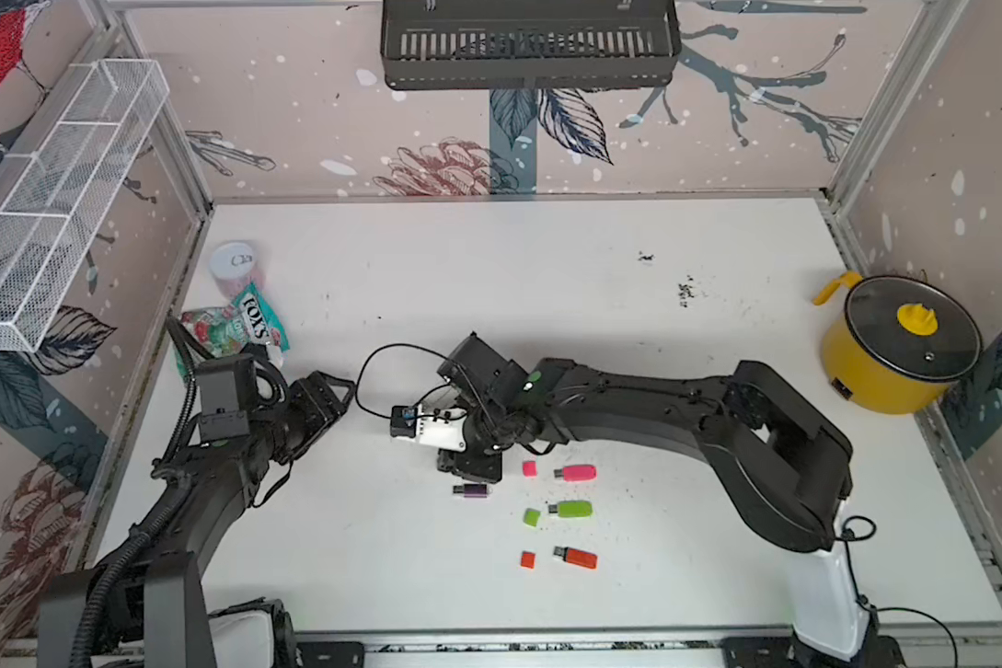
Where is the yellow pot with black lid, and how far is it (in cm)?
(895, 344), 92.5 cm
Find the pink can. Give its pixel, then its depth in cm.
(236, 267), 107.5 cm
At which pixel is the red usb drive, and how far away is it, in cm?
(563, 552), 83.3 cm
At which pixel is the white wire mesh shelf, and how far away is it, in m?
(46, 202), 0.800 m
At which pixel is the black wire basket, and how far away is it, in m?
(503, 38), 1.081 m
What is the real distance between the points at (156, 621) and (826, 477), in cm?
48.9
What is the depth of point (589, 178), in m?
1.253
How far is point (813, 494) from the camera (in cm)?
51.2
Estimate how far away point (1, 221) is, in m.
0.727
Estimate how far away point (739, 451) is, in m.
0.502
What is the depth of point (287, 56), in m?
1.059
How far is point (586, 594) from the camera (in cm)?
81.2
